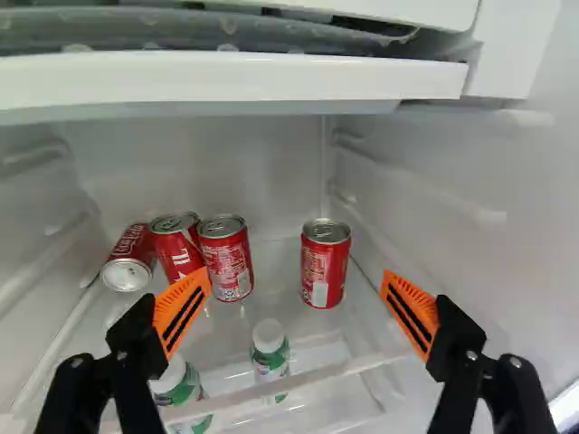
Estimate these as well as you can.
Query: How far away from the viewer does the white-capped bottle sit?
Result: It's about 27.4 centimeters away.
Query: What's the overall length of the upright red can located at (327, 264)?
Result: I'd guess 11.1 centimeters.
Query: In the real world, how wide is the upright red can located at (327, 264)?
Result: Somewhere near 5.4 centimeters.
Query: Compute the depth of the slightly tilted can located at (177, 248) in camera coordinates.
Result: The camera is 25.1 centimeters from the slightly tilted can located at (177, 248).
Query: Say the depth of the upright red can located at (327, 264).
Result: Roughly 24.0 centimeters.
